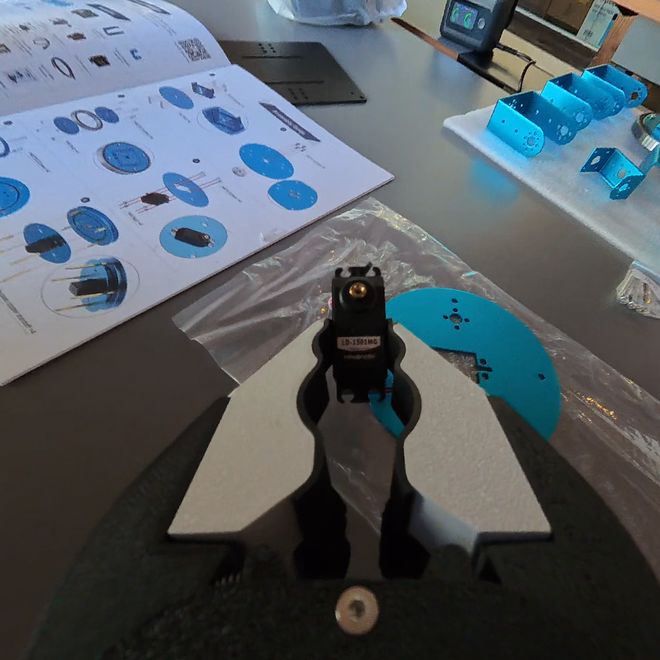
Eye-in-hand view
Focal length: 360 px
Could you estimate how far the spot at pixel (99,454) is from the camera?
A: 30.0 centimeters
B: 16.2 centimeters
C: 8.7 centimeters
B
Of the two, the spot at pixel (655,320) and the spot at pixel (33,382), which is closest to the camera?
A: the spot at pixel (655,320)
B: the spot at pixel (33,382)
B
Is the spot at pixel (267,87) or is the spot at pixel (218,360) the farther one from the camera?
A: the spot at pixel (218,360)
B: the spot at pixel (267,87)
B
